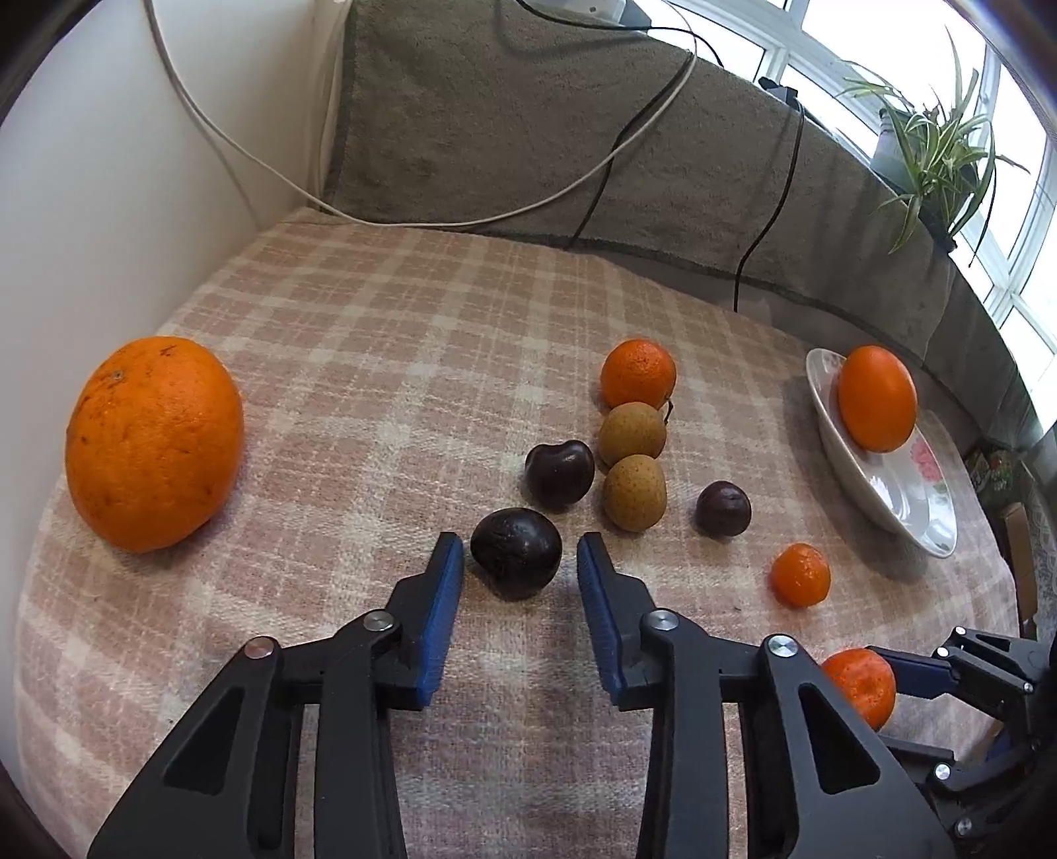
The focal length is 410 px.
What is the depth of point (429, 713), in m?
0.090
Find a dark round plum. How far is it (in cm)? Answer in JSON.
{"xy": [515, 547], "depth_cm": 11.1}
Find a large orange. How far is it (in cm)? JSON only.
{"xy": [178, 433], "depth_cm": 8.1}
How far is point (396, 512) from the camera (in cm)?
12.8
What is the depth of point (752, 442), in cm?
19.7
